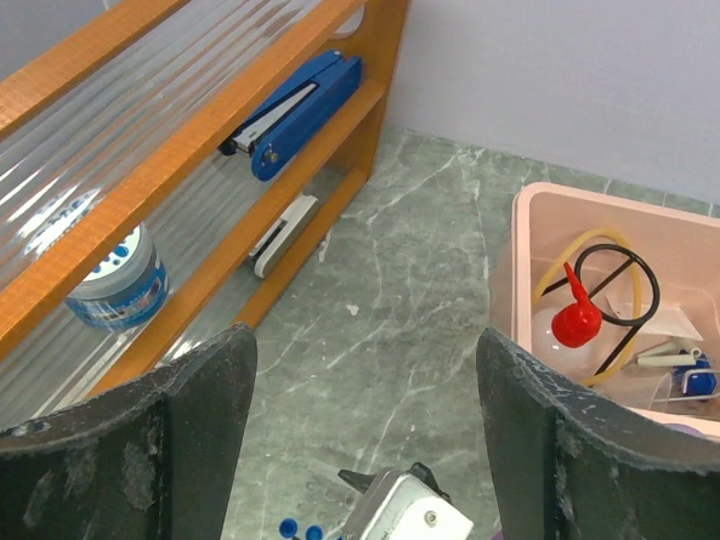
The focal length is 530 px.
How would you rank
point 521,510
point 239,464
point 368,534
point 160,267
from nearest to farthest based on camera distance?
point 521,510
point 368,534
point 160,267
point 239,464

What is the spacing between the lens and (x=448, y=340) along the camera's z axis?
0.55 metres

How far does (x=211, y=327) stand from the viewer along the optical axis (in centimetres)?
52.2

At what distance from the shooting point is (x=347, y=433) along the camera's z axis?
495 millimetres

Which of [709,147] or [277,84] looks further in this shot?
[709,147]

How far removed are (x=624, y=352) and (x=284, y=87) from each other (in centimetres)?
42.0

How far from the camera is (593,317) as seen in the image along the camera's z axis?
0.42 m

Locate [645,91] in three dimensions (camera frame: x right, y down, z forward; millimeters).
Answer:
(322, -201, 572)

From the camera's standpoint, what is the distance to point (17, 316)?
218 mm

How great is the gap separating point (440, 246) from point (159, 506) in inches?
21.21

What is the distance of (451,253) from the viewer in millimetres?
605

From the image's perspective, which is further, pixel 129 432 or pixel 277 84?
pixel 277 84

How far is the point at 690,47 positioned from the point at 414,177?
323mm

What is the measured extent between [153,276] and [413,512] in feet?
0.72

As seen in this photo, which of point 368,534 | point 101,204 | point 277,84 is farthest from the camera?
point 277,84

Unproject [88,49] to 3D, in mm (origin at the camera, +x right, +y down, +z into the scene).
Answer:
(-149, -121, 294)

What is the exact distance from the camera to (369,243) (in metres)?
0.60

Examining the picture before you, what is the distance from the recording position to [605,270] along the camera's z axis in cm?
53.9

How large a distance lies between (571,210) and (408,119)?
270 mm

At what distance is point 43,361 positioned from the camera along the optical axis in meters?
0.36

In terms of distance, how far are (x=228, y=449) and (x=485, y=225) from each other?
547 mm

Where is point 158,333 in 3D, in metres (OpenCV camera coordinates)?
(-0.136, 0.043, 0.361)
